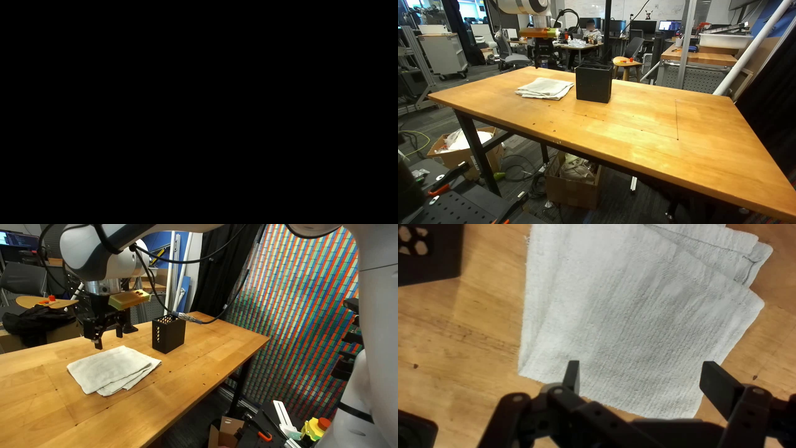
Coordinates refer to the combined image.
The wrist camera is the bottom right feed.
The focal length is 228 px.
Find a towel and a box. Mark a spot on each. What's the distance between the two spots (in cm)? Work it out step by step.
Towel: at (628, 314), depth ≈ 24.5 cm
Box: at (438, 262), depth ≈ 19.7 cm
Gap across the image ≈ 17.4 cm
Depth gap = 24.5 − 19.7 = 4.8 cm
Distance = √(gap across the image² + depth gap²) = √(17.4² + 4.8²) = 18.0 cm
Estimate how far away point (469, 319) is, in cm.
24.7
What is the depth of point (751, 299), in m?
0.23
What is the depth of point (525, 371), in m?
0.26
